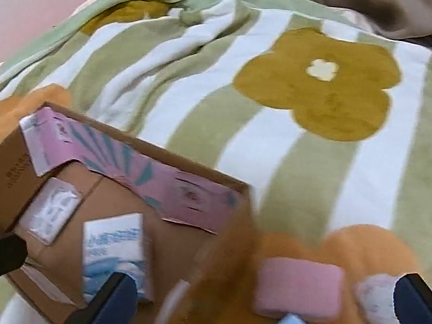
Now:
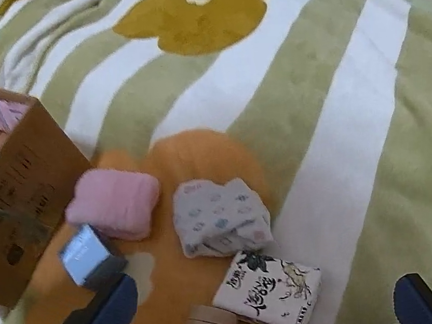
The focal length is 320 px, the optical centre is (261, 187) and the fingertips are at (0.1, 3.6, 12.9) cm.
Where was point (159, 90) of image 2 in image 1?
[320, 177]
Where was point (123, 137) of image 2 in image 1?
[294, 223]
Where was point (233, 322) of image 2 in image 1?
out of view
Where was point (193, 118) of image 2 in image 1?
[359, 211]
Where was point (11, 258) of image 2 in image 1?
out of view
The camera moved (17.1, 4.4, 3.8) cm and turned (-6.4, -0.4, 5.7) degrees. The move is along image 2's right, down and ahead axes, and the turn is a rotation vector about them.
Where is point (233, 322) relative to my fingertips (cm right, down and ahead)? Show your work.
Same point in image 1: out of view, so can't triangulate
Depth ≈ 18.7 cm
Right of the camera ≈ -1.8 cm
Down from the camera ≈ 8.4 cm
From the fingertips = (right, down, depth) - fingertips = (-1.8, 8.4, 18.7) - (0.1, 3.6, 12.9) = (-1.9, 4.8, 5.8) cm
Between the fingers? no
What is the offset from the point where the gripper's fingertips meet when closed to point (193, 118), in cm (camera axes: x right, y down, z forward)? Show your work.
Same point in image 1: (359, 211)
Lens distortion: small
Corrected for the turn = (359, 211) rotated by (6.4, 0.4, -5.7) degrees = (362, 165)
Shift in x = 362 - 193 = 169 px
Pixels from centre = 362 - 261 = 101 px
Depth = (focal length * move right - pixels from centre * move ahead) / shift = (320 * 17.1 - 101 * 3.8) / 169 = (5472 - 383.8) / 169 = 5088.2 / 169 = 30.1 cm
Right of the camera ≈ -6.6 cm
Down from the camera ≈ -6.8 cm
From the fingertips = (right, down, depth) - fingertips = (-6.6, -6.8, 30.1) - (0.1, 3.6, 12.9) = (-6.7, -10.4, 17.2) cm
Between the fingers? no
